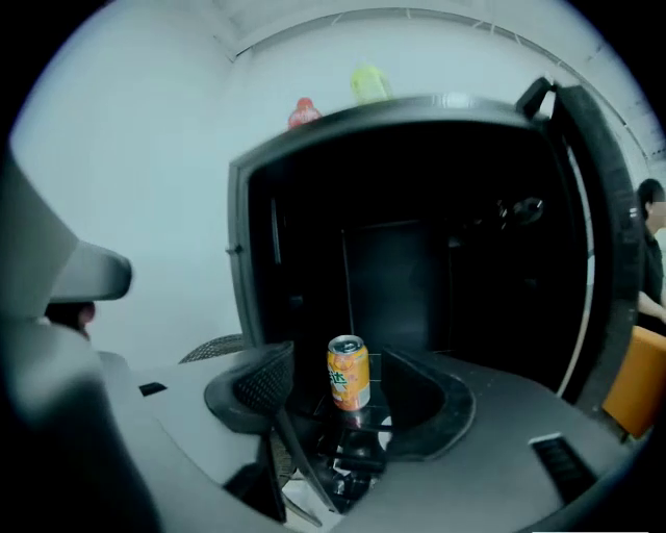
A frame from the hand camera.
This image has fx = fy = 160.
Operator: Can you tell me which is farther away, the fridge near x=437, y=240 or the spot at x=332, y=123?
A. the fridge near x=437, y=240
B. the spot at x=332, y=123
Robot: A
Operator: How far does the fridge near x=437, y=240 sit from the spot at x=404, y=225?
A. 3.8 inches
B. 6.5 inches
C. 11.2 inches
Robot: A
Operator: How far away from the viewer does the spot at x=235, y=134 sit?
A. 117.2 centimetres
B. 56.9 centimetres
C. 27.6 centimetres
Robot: B
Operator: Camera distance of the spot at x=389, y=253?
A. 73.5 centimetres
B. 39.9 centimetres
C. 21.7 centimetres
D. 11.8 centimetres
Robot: B
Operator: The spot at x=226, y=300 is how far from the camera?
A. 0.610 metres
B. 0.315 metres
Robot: A
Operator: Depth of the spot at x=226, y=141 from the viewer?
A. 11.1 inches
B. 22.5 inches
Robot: B
